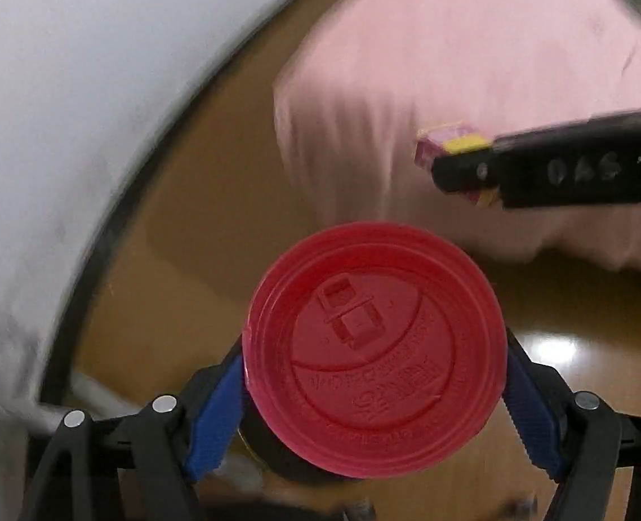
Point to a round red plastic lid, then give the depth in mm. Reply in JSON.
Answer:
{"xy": [373, 347], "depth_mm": 97}

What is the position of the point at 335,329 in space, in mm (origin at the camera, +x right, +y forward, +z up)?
(4, 100, -20)

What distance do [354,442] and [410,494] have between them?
63.6 cm

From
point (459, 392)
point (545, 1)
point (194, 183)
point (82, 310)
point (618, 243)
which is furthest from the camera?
point (194, 183)

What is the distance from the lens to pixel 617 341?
0.604m

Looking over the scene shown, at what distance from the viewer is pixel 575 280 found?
2.245ft

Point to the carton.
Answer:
(446, 145)

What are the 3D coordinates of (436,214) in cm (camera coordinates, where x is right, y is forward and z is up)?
(18.0, 51.7, 7.1)

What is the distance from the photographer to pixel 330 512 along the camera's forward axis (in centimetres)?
54.6

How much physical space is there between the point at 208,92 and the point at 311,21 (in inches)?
26.34

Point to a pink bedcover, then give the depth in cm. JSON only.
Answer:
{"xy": [483, 74], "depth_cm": 40.4}

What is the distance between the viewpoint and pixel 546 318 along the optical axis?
0.661 meters

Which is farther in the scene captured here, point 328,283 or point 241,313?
point 241,313

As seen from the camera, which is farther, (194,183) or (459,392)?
(194,183)

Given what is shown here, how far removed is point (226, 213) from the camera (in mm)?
875

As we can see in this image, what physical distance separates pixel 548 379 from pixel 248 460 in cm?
69.1

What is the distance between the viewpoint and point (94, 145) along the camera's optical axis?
0.683m

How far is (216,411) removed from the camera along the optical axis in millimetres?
82

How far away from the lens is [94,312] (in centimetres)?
77.8

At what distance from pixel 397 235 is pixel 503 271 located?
0.737m
